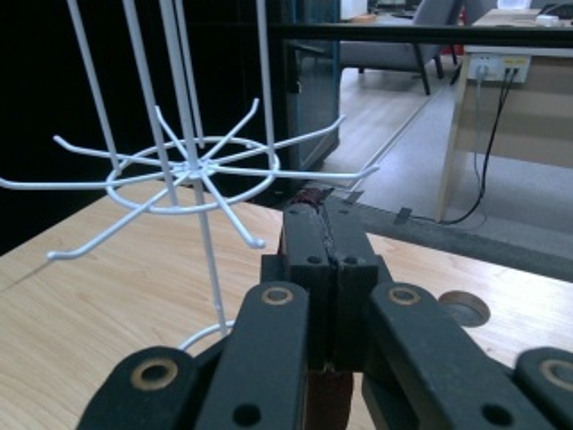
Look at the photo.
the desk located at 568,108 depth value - 1193 millimetres.
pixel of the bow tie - Can't see any bow tie.
